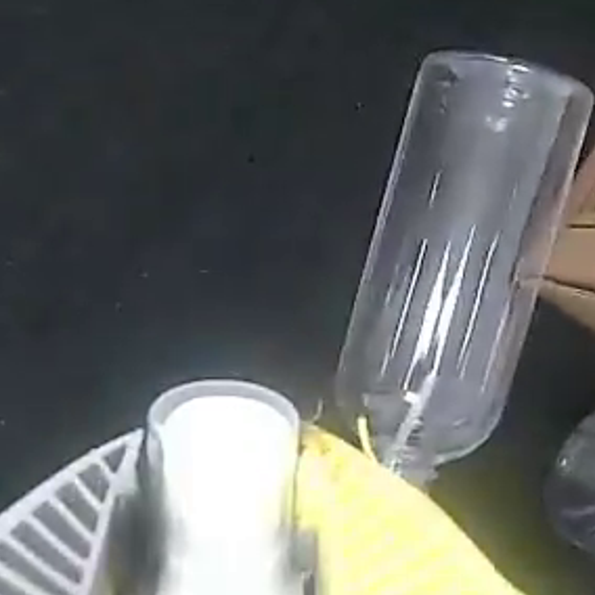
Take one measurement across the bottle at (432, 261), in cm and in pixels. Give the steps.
Physical size ~ 4.5 cm
Edges: (371, 244), (534, 291)
Apparent size = sqrt((534 - 371)**2 + (291 - 244)**2) = 170 px
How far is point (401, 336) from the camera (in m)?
0.237
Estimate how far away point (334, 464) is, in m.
0.127
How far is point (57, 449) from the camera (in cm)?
25.4
